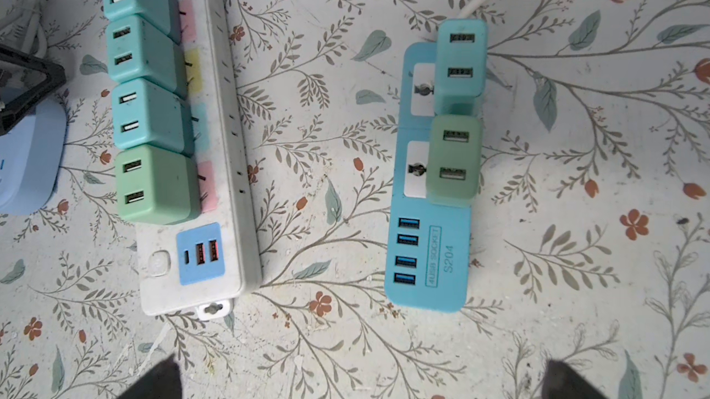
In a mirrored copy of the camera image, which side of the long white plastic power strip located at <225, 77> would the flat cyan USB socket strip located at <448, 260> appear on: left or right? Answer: Left
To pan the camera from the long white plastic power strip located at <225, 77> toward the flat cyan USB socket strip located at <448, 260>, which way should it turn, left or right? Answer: Right
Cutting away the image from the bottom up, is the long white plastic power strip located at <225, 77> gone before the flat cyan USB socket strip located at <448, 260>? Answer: No
